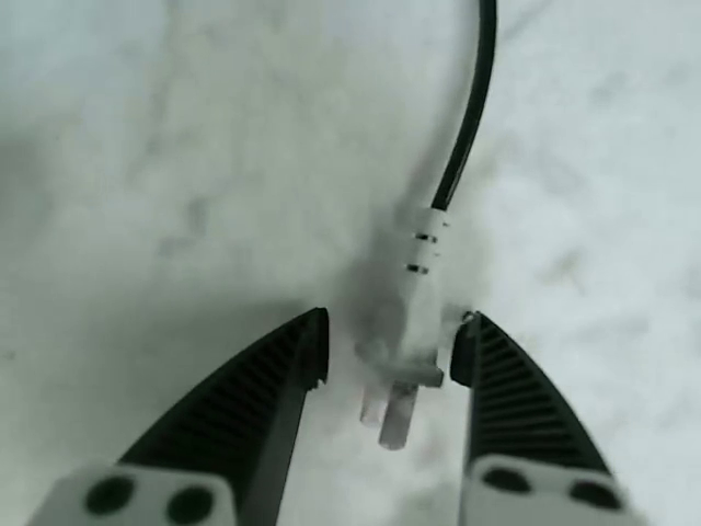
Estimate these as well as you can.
Tell me the distance from the viewpoint to the spot at <681, 265>. I need it in centimetres. Digits only. 13.3
How far is the spot at <681, 265> from the spot at <661, 477> in centimetres? Digits only. 5.9
Guess how far the spot at <243, 109> is from the lens. I need it in centimetres. Digits only. 13.5
Under 20 cm from the camera, the spot at <661, 477>? Answer yes or no. yes
Range to the spot at <158, 244> in centimetres? Digits only. 13.8
Depth to the spot at <644, 494>, please. I need it in centimetres. Digits only. 13.8
How much distance separates the camera from the spot at <415, 164> in centimetres? Digits only. 13.4
